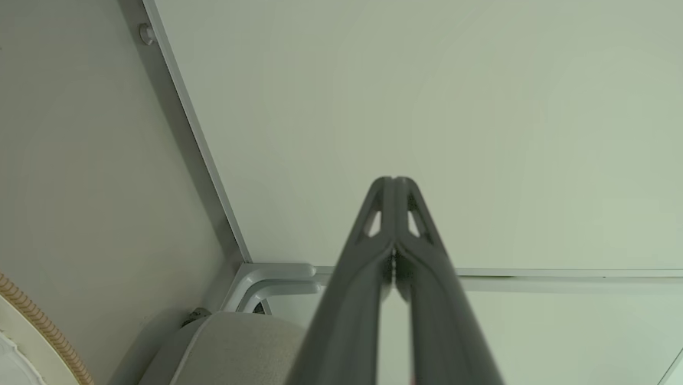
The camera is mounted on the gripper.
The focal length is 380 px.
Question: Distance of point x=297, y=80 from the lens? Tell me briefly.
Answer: Measured from the camera, point x=297, y=80 is 61.5 centimeters away.

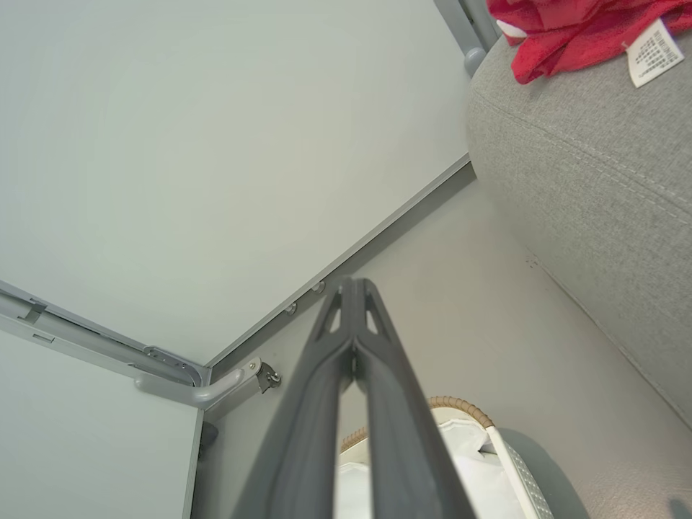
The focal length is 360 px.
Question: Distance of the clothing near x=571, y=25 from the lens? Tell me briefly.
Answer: Measured from the camera, the clothing near x=571, y=25 is 21.9 centimeters away.

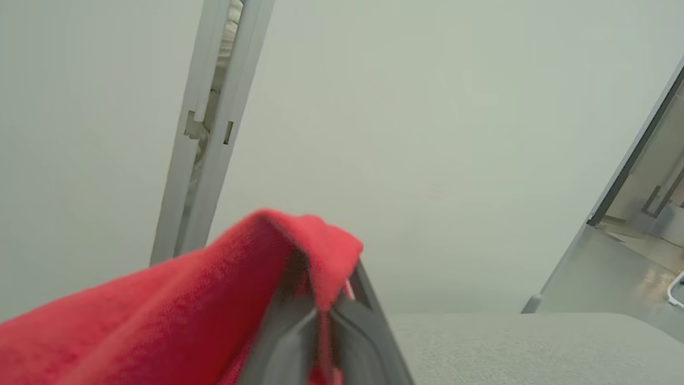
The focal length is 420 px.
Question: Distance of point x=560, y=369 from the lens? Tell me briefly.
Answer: Measured from the camera, point x=560, y=369 is 43.7 centimeters away.

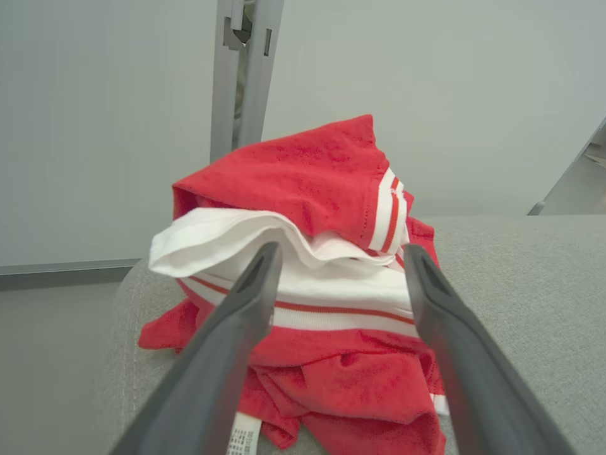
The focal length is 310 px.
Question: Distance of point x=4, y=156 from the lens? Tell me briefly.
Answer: Measured from the camera, point x=4, y=156 is 42.0 centimeters away.

